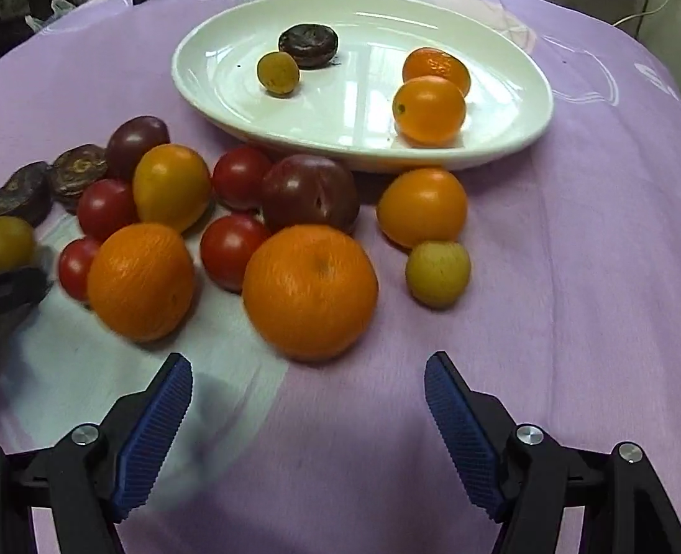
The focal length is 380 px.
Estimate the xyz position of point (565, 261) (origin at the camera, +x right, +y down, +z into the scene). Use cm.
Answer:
(11.2, -0.6, 16.6)

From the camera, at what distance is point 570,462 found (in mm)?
70

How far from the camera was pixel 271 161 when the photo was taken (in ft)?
0.549

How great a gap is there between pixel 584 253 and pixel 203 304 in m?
0.185

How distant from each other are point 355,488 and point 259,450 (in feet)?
0.115

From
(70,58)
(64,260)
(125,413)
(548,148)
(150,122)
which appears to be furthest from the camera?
(70,58)

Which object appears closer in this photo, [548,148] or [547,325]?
[547,325]

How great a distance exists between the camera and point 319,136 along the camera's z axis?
0.199m

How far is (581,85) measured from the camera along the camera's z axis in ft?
0.859

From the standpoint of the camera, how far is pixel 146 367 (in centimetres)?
13.2

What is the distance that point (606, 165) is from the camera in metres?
0.207

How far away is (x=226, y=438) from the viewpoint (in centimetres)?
12.1

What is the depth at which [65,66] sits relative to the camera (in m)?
0.278

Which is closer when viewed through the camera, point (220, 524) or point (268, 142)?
point (220, 524)

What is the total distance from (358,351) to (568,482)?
90 mm

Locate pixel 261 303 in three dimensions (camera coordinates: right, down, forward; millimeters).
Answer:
(-25, 9, 119)

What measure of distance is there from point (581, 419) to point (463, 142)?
15.6 cm

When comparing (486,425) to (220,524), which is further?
(220,524)

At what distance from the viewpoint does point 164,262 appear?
0.391 feet

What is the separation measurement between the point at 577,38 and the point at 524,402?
438 millimetres

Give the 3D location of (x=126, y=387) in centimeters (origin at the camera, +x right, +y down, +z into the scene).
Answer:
(-8.1, 4.4, 12.6)

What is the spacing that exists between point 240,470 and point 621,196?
254mm

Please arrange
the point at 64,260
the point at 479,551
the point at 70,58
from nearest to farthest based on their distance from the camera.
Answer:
the point at 479,551
the point at 64,260
the point at 70,58
